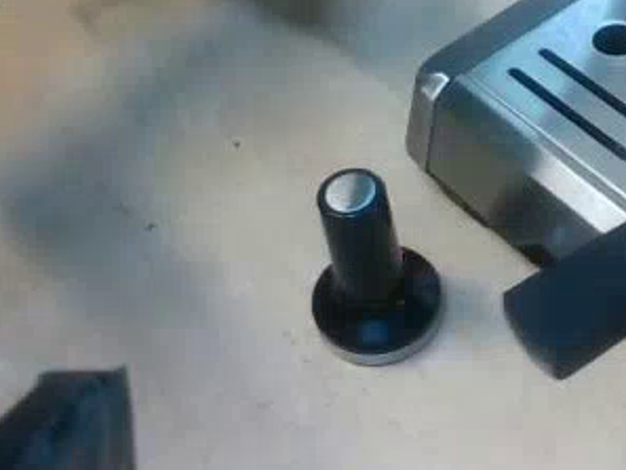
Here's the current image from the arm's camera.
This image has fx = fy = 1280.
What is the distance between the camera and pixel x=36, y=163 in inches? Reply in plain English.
Pixel x=36, y=163 sits about 23.2 in away.
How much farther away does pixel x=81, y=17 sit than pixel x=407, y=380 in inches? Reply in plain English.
Around 6.9 in, I think.
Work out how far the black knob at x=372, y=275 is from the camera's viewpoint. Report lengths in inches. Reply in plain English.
It's about 18.3 in away.
